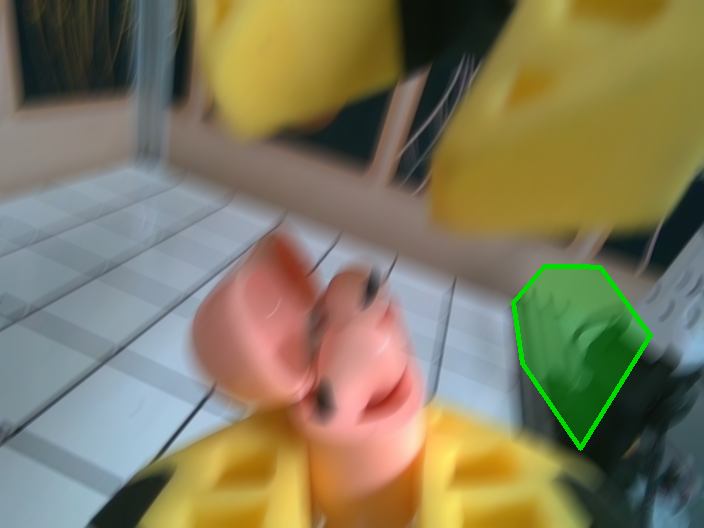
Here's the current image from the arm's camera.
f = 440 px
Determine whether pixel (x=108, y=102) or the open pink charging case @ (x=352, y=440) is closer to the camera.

open pink charging case @ (x=352, y=440)

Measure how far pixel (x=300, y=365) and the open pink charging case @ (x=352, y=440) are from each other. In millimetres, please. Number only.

15

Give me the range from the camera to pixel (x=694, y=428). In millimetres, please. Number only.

558

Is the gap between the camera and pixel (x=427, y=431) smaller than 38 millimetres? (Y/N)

N

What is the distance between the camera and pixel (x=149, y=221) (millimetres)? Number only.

620

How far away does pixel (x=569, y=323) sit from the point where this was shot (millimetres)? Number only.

700

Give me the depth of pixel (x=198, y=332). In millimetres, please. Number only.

67

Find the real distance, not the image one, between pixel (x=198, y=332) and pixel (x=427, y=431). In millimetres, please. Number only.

42

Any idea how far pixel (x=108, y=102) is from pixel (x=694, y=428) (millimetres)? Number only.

975

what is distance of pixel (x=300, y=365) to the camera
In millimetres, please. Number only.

73

